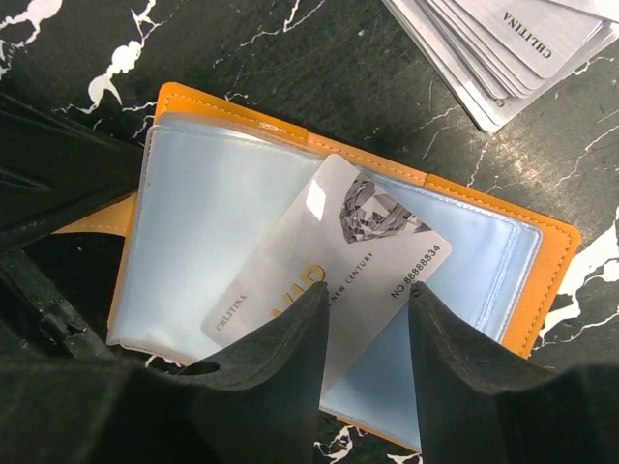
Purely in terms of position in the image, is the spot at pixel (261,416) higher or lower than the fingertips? In the image, the spot at pixel (261,416) appears lower than the fingertips.
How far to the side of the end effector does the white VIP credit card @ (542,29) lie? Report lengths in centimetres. 5.1 cm to the right, approximately.
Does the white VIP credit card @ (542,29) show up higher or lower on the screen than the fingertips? In the photo, the white VIP credit card @ (542,29) appears higher than the fingertips.
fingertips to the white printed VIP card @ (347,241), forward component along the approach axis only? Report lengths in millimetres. Around 12 mm forward.
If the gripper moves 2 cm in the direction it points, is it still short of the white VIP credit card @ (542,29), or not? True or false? true
